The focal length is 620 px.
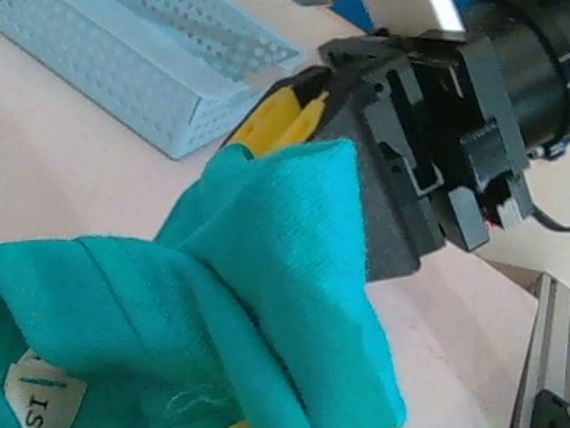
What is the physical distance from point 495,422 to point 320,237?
50.1 centimetres

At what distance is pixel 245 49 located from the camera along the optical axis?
0.73m

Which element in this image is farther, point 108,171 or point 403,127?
point 108,171

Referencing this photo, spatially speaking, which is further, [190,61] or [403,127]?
[190,61]

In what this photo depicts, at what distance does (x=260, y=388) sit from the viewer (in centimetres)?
7.6

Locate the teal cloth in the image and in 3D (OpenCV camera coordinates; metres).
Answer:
(271, 295), at (-0.002, 0.010, 0.079)

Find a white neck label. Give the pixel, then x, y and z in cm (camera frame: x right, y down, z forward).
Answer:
[36, 416], at (-4.3, 3.5, 10.6)

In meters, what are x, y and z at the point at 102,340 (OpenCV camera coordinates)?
(-0.028, 0.020, 0.096)

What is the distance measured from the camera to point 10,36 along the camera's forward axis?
0.62m

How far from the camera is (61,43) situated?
0.59m

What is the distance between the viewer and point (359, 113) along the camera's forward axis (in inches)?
6.89

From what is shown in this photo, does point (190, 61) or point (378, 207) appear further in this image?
point (190, 61)

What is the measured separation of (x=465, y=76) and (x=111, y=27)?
0.64m

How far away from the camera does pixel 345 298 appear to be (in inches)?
2.98

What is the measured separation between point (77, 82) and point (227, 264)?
1.873 feet

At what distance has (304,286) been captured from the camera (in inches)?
2.97

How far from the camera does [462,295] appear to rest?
63.2 centimetres

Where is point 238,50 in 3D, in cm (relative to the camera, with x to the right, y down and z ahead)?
(-5.5, -19.3, 73.3)

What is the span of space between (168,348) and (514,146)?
124 mm
